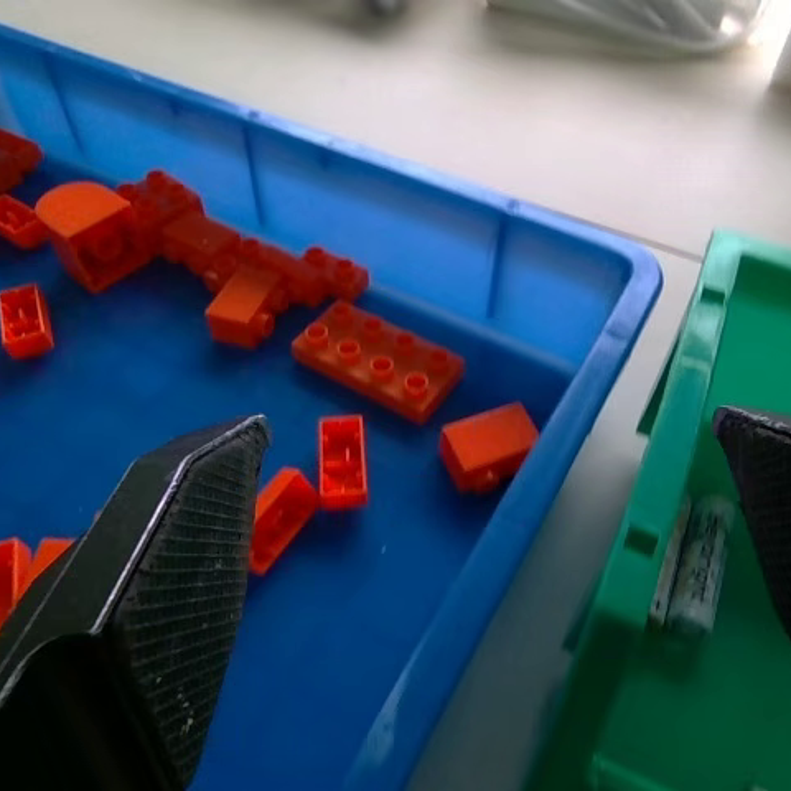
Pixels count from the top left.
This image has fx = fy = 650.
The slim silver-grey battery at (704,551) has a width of 13 mm.
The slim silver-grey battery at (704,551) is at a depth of 199 mm.
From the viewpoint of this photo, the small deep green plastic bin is 199 mm away.
